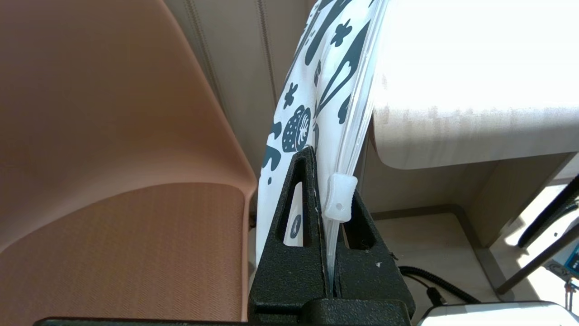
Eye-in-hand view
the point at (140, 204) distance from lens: 62.4 cm
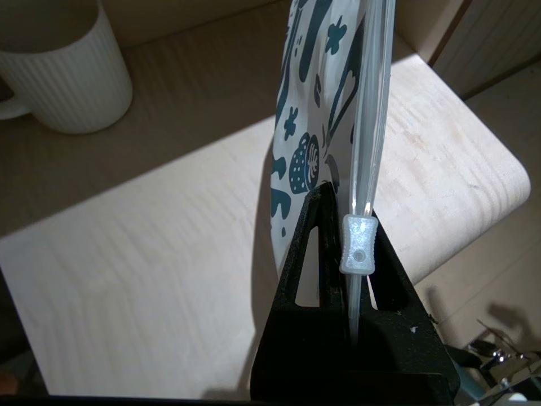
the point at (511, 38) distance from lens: 112.5 cm
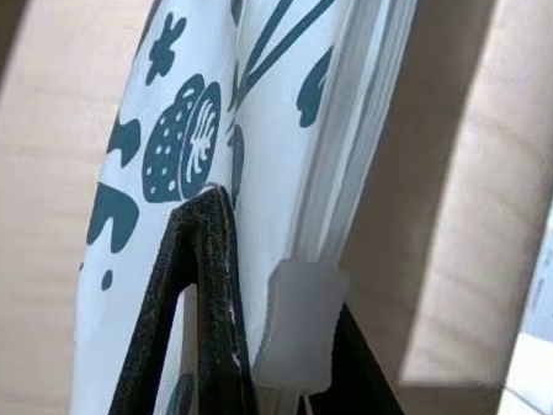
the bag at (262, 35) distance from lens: 13.0 cm
